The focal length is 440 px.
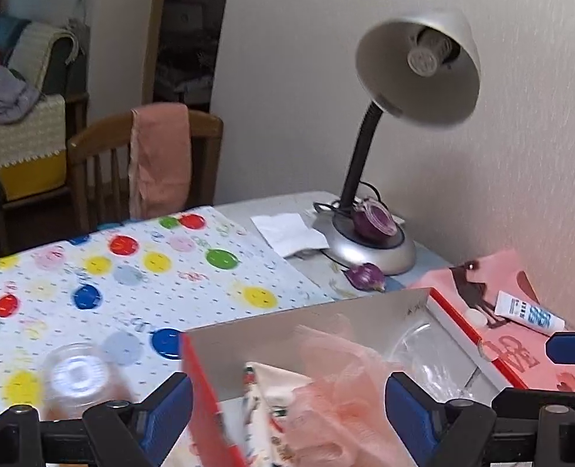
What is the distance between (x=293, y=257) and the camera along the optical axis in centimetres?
66.9

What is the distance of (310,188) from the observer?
1028 mm

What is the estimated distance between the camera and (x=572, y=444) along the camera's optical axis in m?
0.07

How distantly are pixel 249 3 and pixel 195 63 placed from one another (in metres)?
2.56

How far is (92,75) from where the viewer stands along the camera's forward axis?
185.5cm

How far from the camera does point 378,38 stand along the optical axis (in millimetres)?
442

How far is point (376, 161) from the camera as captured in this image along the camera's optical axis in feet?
2.89

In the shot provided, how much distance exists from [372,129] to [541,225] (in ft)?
1.09

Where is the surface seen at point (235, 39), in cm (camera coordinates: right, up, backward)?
(-13.7, 52.0, -108.6)

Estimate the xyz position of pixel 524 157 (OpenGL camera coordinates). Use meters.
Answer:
(0.398, 0.136, -0.660)

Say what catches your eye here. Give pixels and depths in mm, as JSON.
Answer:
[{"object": "red-edged white cardboard box", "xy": [215, 413], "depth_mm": 291}, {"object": "balloon-print tablecloth", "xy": [19, 296], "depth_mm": 481}]

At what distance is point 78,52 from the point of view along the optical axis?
1775 mm

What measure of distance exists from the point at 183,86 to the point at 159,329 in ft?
10.15

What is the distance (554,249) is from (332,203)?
40.1 centimetres

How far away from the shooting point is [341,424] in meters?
0.30

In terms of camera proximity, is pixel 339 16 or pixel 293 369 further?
pixel 339 16

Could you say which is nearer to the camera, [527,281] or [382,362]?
[382,362]

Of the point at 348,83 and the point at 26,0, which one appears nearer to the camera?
the point at 348,83
